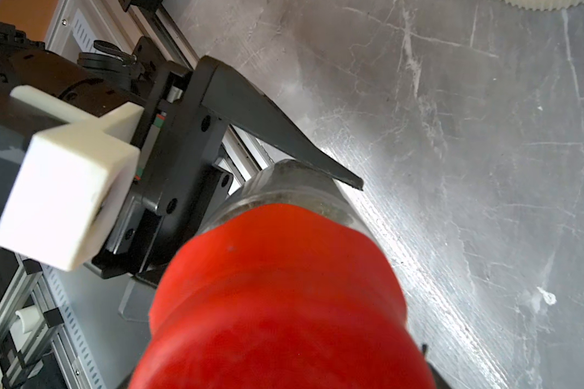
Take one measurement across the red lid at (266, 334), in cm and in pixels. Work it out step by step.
True size ~ 4.6 cm
Edges: (151, 334), (409, 334)
Apparent size = 409 - 151 = 258 px
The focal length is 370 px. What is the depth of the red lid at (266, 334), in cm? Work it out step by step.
Distance = focal length * true size / apparent size = 370 * 4.6 / 258 = 6.6 cm
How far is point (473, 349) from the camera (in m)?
0.301
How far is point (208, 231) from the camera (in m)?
0.092
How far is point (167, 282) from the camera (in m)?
0.085
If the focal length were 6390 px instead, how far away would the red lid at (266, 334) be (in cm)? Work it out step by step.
Distance = focal length * true size / apparent size = 6390 * 4.6 / 258 = 113.9 cm
